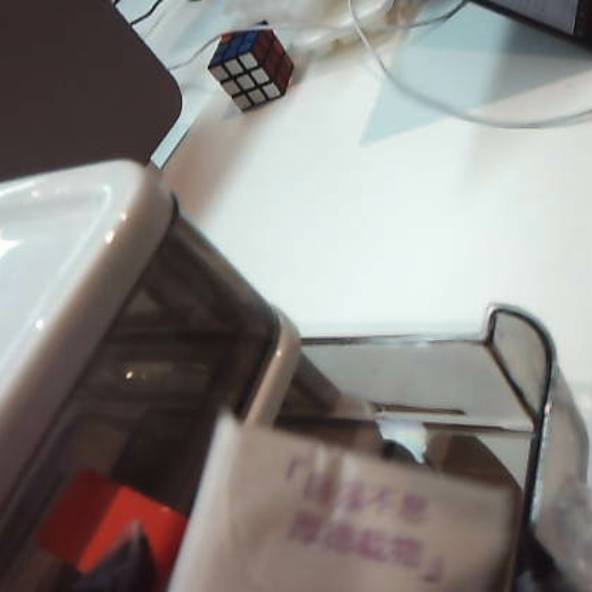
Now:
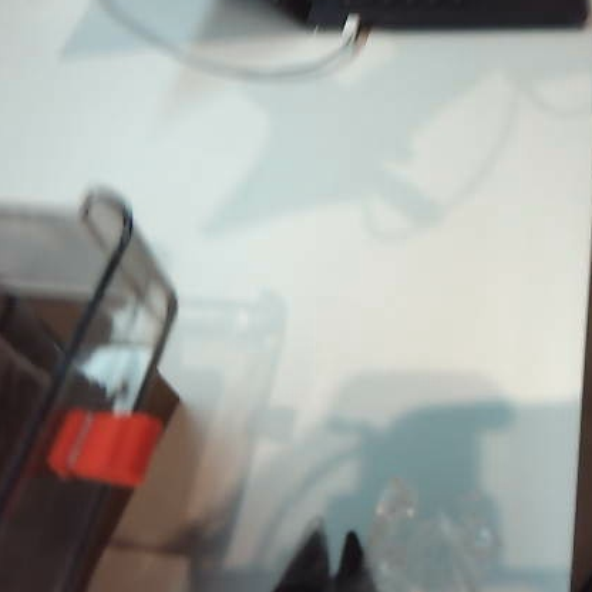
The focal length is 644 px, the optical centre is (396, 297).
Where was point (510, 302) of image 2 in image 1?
out of view
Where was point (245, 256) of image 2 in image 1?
[577, 327]
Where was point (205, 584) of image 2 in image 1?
out of view
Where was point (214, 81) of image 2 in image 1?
[511, 137]
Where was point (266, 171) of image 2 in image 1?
[585, 225]
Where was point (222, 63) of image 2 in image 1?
[517, 116]
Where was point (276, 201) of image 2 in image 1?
out of view
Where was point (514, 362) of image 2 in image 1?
out of view
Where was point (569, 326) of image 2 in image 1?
out of view
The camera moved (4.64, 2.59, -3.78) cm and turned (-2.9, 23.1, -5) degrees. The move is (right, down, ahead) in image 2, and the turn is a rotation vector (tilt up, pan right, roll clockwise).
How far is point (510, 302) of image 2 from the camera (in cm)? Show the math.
Same point in image 1: out of view, so can't triangulate
Depth ~ 37.4 cm
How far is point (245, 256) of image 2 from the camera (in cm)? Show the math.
Same point in image 1: (577, 327)
Lens distortion: small
Corrected for the turn = (577, 327) rotated by (2.9, -23.1, 5) degrees = (311, 298)
Shift in x = 311 - 245 = 66 px
Pixels from centre = 311 - 396 = -85 px
Depth = (focal length * move right - pixels from centre * move ahead) / shift = (644 * 4.64 - (-85) * (-3.78)) / 66 = (2988.16 - 321.3) / 66 = 2666.86 / 66 = 40.4 cm
